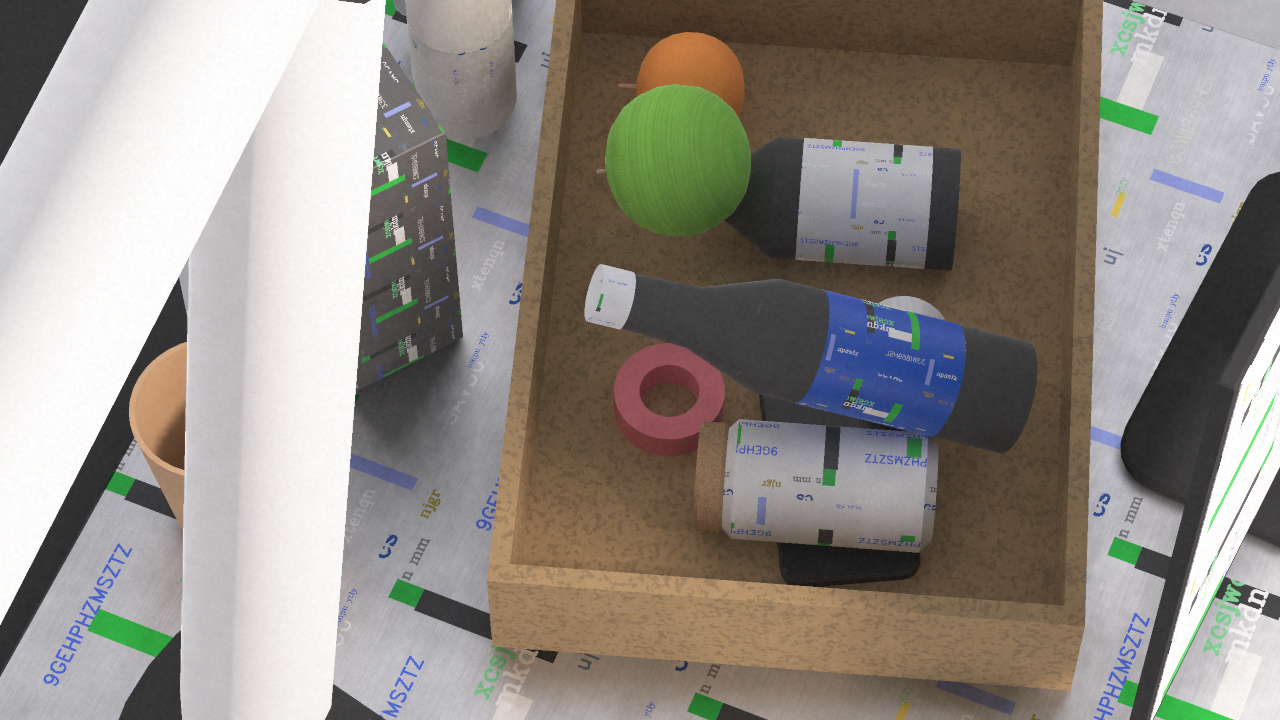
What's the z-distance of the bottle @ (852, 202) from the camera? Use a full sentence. The camera is separated from the bottle @ (852, 202) by 6.6 ft.
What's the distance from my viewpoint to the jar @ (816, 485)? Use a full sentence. Measured from the camera, the jar @ (816, 485) is 6.3 ft away.
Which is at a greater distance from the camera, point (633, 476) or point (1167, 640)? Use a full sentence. Between point (633, 476) and point (1167, 640), the more distant from the lens is point (633, 476).
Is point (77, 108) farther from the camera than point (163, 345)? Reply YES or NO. NO.
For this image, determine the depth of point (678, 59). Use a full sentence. Point (678, 59) appears at a camera distance of 6.8 ft.
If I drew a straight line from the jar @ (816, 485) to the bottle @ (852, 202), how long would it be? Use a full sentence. Going straight from the jar @ (816, 485) to the bottle @ (852, 202) covers 0.6 ft.
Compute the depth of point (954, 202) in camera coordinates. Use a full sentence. Measured from the camera, point (954, 202) is 6.6 ft away.
